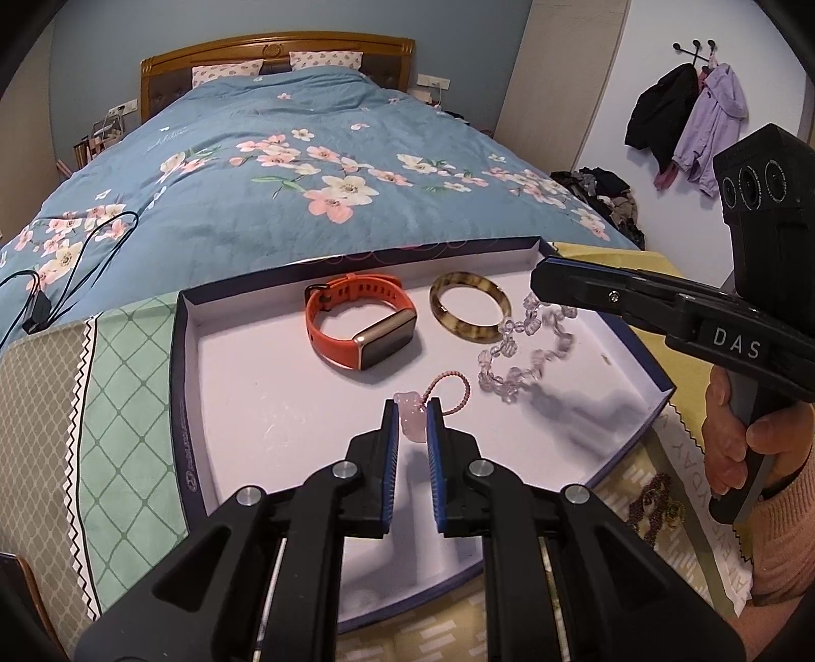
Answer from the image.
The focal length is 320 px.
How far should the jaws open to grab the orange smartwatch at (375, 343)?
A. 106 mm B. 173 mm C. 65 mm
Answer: C
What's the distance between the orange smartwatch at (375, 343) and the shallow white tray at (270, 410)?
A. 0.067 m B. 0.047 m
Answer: A
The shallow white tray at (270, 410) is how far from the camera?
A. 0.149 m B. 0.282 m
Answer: A
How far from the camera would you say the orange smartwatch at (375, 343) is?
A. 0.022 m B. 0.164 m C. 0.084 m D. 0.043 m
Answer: B
